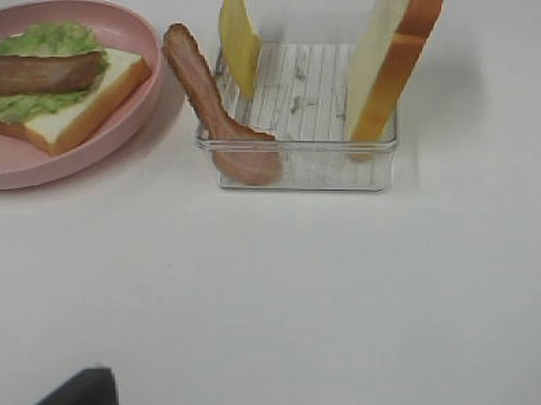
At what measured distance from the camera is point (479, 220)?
1.465 ft

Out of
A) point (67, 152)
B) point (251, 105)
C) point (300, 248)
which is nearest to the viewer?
point (300, 248)

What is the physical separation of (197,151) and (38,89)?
12.7cm

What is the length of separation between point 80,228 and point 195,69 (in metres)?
0.13

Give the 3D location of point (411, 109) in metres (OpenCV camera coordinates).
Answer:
(0.108, -0.071, 0.526)

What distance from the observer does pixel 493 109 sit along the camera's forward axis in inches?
20.34

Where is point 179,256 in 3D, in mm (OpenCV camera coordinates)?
(-59, 35, 453)

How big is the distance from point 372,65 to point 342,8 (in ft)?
0.44

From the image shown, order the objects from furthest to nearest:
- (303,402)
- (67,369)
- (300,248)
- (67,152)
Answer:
(67,152) → (300,248) → (67,369) → (303,402)

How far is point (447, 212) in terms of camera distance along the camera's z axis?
45.5cm

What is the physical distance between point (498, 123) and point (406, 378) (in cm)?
22.4

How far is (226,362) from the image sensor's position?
39.7 centimetres

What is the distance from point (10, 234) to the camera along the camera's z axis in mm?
481

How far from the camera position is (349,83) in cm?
53.4

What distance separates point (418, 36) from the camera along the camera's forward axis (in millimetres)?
417

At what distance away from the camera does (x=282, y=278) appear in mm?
432

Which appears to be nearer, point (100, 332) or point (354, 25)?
point (100, 332)

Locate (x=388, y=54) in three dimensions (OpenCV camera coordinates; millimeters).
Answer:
(73, -92, 427)

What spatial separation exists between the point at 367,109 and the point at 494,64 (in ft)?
0.52

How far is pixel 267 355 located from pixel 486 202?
182 mm

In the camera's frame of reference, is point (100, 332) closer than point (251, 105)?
Yes

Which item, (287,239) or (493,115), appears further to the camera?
(493,115)

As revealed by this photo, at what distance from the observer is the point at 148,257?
45.6 centimetres
